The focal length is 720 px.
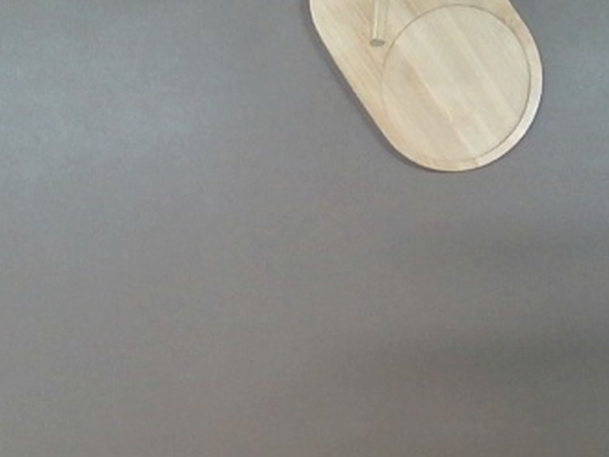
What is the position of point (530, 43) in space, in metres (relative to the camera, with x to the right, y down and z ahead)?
(0.178, -0.143, 0.594)

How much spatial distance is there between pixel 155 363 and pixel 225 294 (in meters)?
0.088

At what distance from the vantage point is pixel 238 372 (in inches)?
24.45

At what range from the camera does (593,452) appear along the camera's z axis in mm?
632

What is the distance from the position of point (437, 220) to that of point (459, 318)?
3.44 inches

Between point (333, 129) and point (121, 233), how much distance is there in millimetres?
197

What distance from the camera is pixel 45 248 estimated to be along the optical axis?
608mm

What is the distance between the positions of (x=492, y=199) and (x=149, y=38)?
309 mm

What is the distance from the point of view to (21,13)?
0.593 metres

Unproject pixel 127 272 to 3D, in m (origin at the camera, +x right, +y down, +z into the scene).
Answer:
(-0.151, 0.038, 0.612)

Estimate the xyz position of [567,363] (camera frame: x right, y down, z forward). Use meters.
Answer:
(0.230, 0.119, 0.625)

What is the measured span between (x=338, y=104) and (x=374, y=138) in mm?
39

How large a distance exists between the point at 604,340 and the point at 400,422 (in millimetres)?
191

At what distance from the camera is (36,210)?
60.6 centimetres

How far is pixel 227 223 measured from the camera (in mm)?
610

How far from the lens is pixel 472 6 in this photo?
590mm

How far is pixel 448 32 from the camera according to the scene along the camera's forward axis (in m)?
0.591

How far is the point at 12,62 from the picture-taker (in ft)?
1.954
